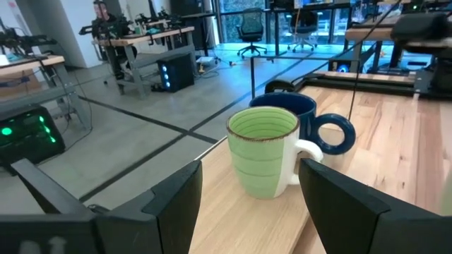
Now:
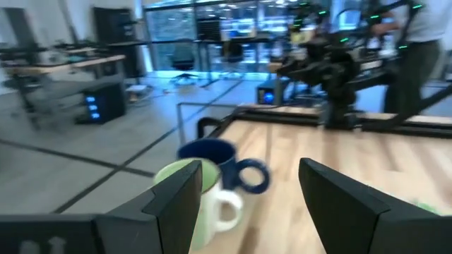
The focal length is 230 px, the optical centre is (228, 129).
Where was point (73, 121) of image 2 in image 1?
[150, 88]
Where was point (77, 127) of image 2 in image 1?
[153, 94]
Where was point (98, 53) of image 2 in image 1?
[172, 25]
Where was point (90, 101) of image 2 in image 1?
[164, 71]
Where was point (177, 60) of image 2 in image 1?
[245, 31]
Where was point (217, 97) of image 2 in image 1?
[284, 70]
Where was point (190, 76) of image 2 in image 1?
[257, 48]
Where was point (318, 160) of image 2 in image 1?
[410, 132]
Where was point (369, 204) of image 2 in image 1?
on the gripper
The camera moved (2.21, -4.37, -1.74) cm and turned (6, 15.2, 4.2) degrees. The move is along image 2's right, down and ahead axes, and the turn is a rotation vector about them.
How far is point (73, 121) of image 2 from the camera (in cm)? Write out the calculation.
Same point in image 1: (150, 88)
Lens distortion: small
Without the rotation = (150, 88) rotated by (-6, -15.2, -4.2) degrees = (72, 118)
Disparity in y = 118 - 121 = -3 px, too small to triangulate
Depth ≈ 342.4 cm
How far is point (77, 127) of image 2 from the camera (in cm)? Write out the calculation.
Same point in image 1: (153, 94)
Lens distortion: small
Without the rotation = (153, 94) rotated by (-6, -15.2, -4.2) degrees = (76, 124)
Disparity in y = 124 - 127 = -3 px, too small to triangulate
Depth ≈ 329.9 cm
